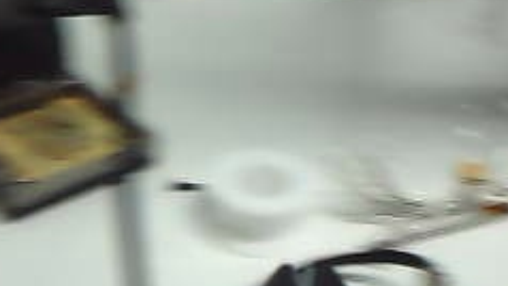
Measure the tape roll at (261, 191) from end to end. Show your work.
True size ≈ 4.7 cm
Endpoints: (203, 194), (314, 194)
Apparent size = 314 - 203 = 111 px
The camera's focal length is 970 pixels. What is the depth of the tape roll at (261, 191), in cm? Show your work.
Distance from the camera = focal length · true size / apparent size = 970 · 4.7 / 111 = 41.1 cm
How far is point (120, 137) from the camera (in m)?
0.433
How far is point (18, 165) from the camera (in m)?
0.408
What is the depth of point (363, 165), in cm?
45.5
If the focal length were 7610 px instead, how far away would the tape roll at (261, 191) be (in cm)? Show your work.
Distance from the camera = focal length · true size / apparent size = 7610 · 4.7 / 111 = 322.2 cm
